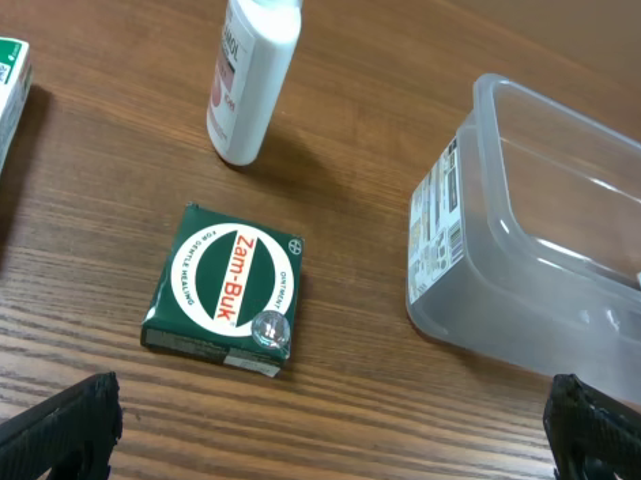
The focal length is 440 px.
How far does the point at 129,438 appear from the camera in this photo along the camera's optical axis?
175 millimetres

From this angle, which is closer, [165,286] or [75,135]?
[165,286]

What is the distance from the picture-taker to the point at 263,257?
0.211m

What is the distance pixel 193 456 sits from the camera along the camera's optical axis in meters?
0.179

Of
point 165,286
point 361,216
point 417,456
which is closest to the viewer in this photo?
point 165,286

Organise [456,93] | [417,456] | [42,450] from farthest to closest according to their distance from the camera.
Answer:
[456,93], [417,456], [42,450]

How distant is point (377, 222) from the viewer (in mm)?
289

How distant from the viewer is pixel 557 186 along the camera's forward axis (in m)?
0.285

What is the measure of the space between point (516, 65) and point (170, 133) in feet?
1.416

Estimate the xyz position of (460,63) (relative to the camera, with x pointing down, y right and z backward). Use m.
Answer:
(-0.188, 0.150, -0.463)

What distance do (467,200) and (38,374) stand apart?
19.6 cm

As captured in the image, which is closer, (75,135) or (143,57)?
(75,135)

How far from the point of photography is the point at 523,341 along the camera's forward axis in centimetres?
23.2

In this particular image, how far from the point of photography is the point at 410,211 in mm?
286

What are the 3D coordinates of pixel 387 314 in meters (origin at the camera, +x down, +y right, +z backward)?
(0.043, 0.038, -0.251)

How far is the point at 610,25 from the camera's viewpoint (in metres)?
0.563

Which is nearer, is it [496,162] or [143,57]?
[496,162]

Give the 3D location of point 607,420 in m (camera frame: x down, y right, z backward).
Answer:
(0.031, 0.049, -0.072)

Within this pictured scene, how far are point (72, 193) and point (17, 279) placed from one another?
52mm

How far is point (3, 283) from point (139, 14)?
0.734ft

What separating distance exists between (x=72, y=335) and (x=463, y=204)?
0.600 feet

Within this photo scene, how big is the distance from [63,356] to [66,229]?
0.207 ft

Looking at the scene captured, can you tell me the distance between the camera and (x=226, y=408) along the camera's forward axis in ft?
0.635
